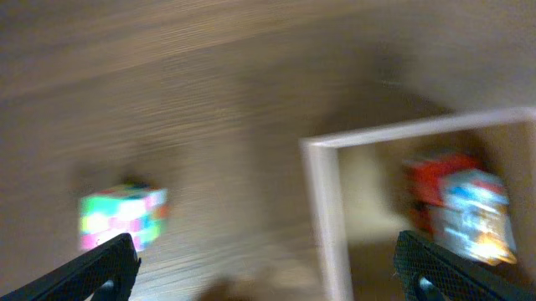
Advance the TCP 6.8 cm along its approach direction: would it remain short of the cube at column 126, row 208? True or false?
true
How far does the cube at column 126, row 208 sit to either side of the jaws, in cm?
left 15 cm
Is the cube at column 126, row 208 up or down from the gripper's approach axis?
down
